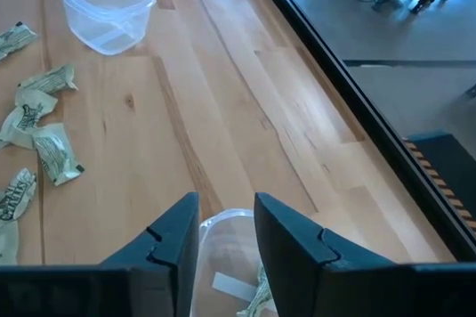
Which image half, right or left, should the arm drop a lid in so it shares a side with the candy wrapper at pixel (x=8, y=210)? left
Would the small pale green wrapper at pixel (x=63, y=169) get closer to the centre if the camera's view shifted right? no
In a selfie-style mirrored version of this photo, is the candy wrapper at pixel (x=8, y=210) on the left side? no
